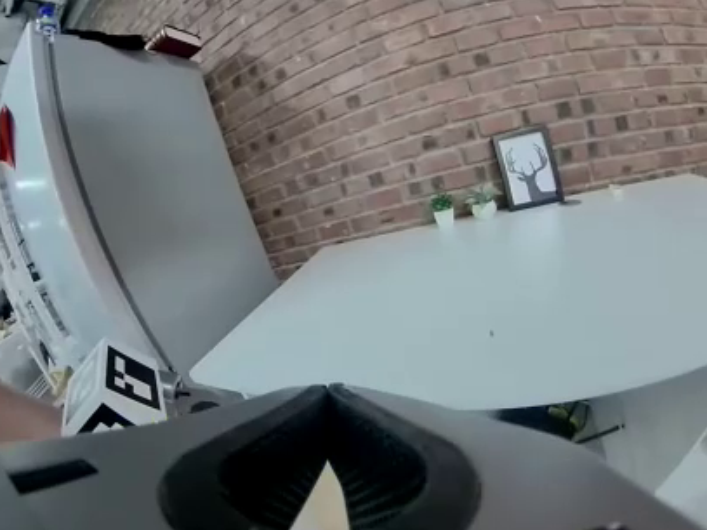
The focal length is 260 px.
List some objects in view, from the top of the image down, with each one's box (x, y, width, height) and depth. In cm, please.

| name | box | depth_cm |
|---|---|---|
| book | [146, 26, 57, 33] | 56.1 |
| black framed deer picture | [493, 127, 72, 83] | 56.4 |
| small potted plant | [466, 182, 31, 39] | 59.5 |
| small potted plant | [429, 193, 24, 36] | 64.9 |

